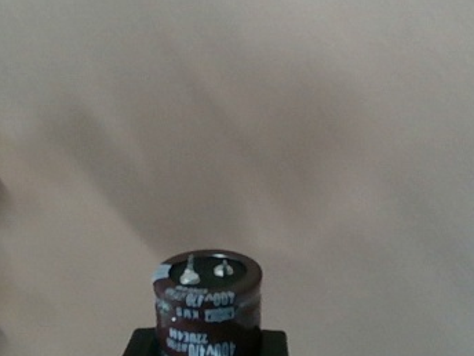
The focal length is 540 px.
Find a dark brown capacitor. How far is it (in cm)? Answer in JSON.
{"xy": [207, 337], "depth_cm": 13.1}
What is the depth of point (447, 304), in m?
0.190
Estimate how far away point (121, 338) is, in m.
0.229
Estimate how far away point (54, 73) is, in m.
0.195
